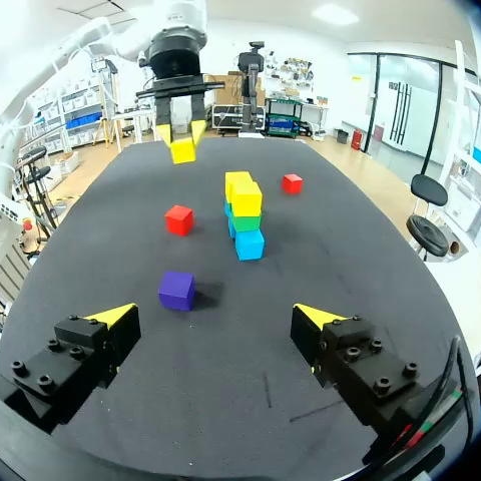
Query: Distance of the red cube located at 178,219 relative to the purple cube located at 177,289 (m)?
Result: 0.116 m
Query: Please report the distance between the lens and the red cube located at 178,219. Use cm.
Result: 28.8 cm
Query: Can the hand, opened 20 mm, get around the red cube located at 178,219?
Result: No
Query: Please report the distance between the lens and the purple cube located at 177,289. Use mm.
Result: 200 mm
